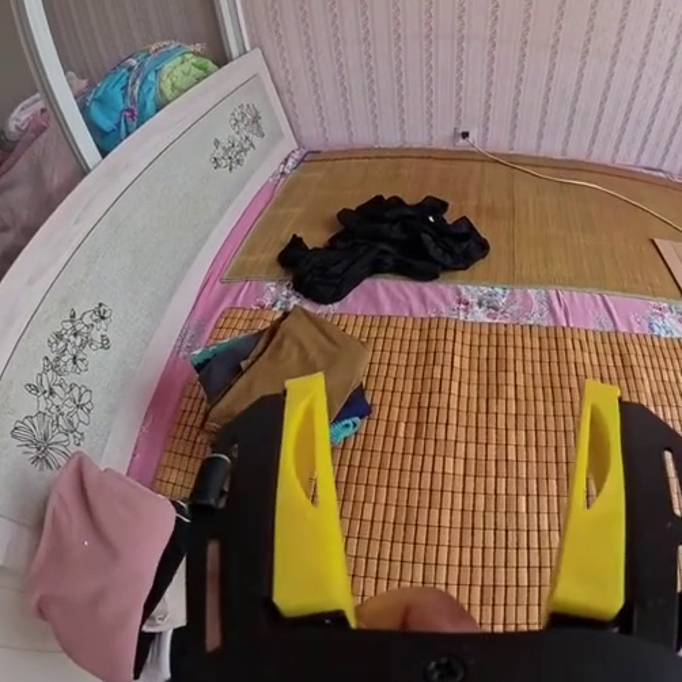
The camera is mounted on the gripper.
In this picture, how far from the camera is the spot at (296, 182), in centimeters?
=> approximately 168.6 cm
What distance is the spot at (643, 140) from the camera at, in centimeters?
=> approximately 133.0 cm
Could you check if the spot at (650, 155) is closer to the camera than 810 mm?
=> no
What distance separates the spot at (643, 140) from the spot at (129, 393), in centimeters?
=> approximately 233.9 cm
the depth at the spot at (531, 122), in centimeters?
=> approximately 149.5 cm
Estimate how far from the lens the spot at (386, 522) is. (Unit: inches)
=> approximately 30.4 in
